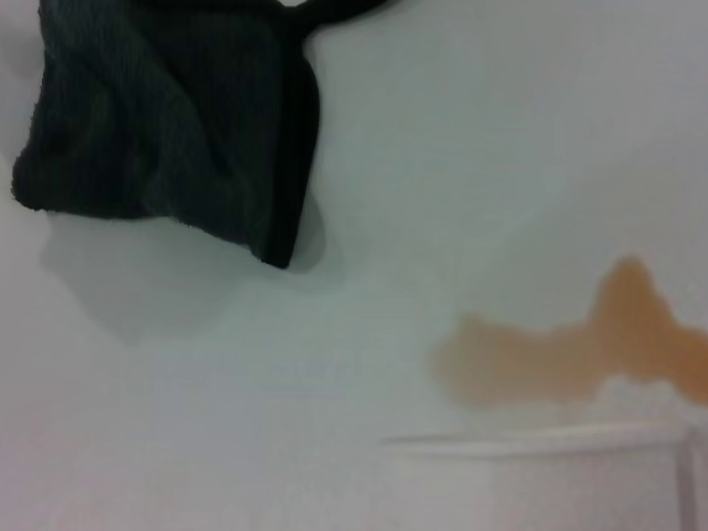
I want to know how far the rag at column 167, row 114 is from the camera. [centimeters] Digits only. 23.8
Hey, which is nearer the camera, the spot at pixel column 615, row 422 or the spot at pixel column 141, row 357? spot at pixel column 615, row 422
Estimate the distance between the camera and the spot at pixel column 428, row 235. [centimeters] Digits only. 23.7
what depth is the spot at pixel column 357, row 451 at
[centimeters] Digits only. 21.9
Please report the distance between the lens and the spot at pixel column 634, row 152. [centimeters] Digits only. 23.3
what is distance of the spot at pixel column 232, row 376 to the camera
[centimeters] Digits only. 23.4
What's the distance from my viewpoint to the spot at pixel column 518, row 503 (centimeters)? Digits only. 20.6
